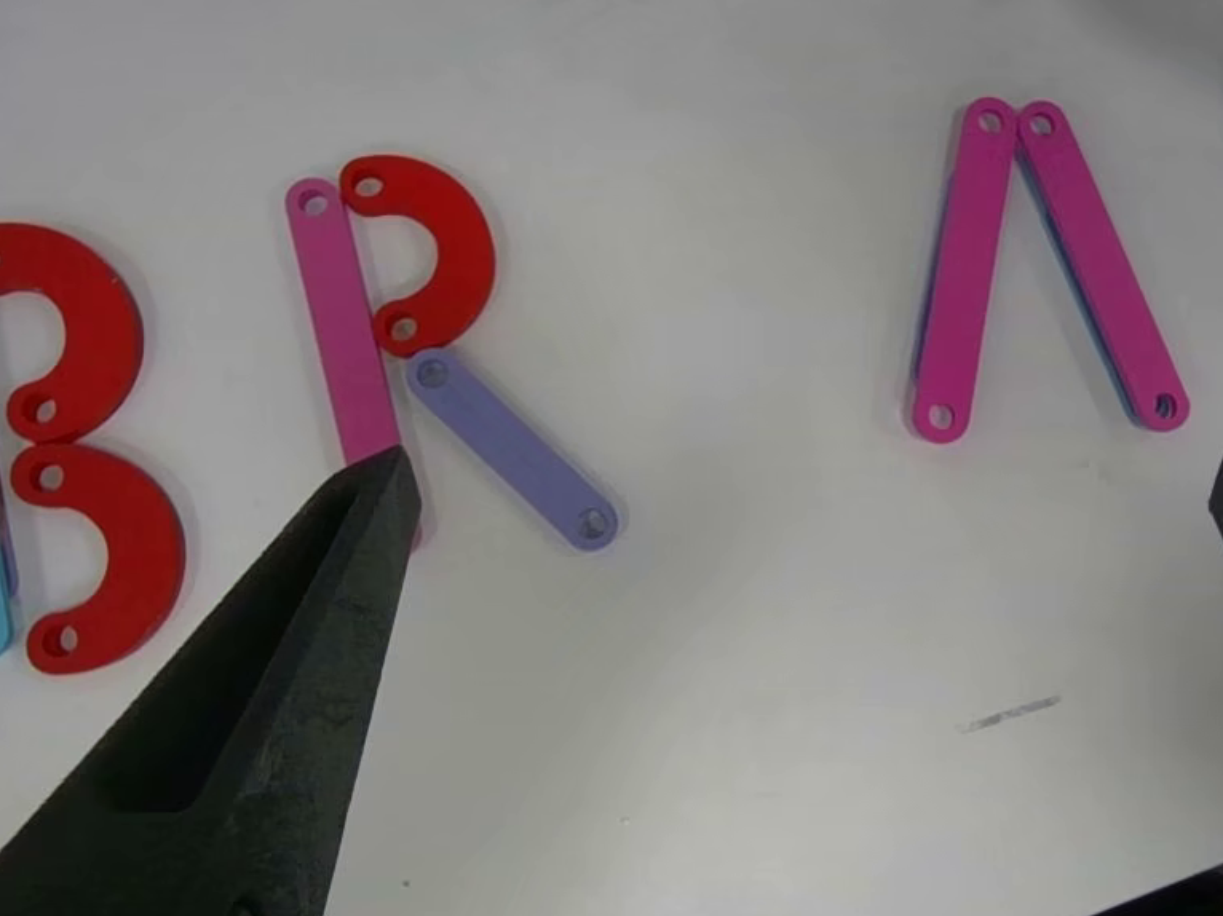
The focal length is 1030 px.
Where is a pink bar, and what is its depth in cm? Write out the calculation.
Location: (1100, 270)
Opposite edges: (1029, 104), (1171, 430)
Apparent span = sqrt((1171 - 1029)^2 + (430 - 104)^2) = 356 px
Physical span: about 13.3 cm
Distance = focal length * physical span / apparent span = 1030 * 13.3 / 356 = 38.5 cm
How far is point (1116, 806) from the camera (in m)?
0.360
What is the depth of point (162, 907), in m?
0.071
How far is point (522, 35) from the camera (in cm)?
36.5
